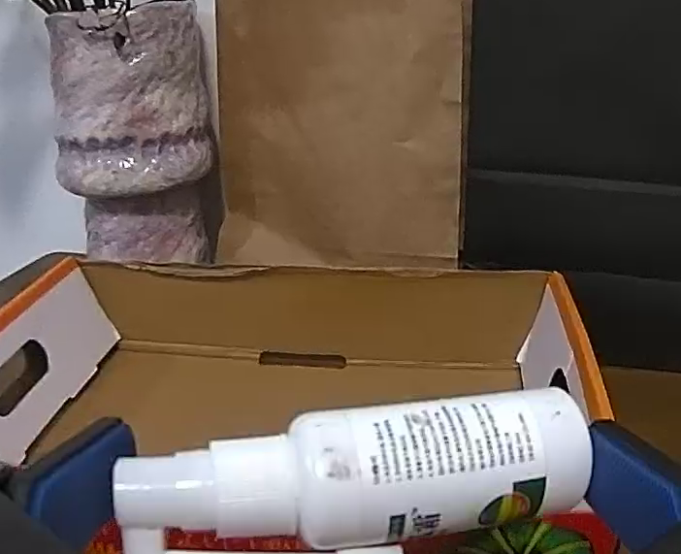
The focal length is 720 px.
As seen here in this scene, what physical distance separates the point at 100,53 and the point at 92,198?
124 millimetres

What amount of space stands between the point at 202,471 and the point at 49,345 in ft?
1.136

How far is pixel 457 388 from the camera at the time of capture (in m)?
0.449

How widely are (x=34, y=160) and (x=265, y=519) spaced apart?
692 millimetres

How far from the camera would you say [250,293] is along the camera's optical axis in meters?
0.474

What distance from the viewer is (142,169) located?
1.751ft

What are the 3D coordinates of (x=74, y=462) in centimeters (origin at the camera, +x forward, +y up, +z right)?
(11.0, -3.0, -4.4)

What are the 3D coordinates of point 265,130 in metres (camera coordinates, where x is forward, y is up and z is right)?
(0.556, 0.114, -0.059)

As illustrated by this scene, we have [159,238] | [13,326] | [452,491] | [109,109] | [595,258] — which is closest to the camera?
[452,491]

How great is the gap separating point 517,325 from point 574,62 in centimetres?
17.1

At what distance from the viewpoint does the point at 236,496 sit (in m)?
0.120

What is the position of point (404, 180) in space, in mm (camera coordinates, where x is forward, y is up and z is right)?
(515, 69, 46)

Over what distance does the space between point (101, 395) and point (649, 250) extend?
1.204ft

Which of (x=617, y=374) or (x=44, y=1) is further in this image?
(x=44, y=1)

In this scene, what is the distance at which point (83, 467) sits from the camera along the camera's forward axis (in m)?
0.112

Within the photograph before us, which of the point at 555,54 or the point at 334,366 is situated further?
the point at 334,366

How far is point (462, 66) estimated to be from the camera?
49.5cm

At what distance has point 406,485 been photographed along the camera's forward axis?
0.122 meters

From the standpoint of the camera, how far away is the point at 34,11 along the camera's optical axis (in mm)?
648

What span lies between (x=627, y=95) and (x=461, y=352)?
19.7cm

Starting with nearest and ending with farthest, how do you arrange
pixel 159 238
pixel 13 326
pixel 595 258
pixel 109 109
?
1. pixel 13 326
2. pixel 595 258
3. pixel 109 109
4. pixel 159 238

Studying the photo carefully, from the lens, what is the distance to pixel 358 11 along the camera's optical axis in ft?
1.627

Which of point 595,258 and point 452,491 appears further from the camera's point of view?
point 595,258
